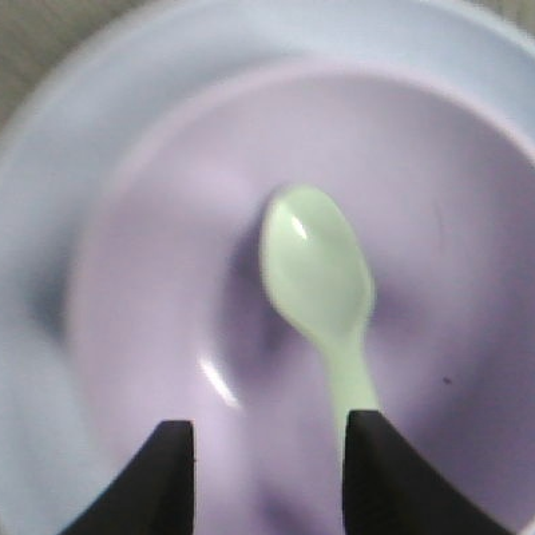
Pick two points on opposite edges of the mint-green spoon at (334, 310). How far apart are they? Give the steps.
Real span: about 2.7 cm
Edge pixels: (295, 328), (375, 293)
Apparent span = sqrt((375 - 295)^2 + (328 - 293)^2) = 87 px
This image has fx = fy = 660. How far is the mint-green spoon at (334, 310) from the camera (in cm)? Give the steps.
Depth = focal length * real span / apparent span = 660 * 2.7 / 87 = 20.5 cm
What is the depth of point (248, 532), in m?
0.182
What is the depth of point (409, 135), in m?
0.183
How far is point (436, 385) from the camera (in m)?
0.207
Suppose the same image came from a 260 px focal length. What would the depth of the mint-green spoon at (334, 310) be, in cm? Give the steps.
Depth = focal length * real span / apparent span = 260 * 2.7 / 87 = 8.1 cm
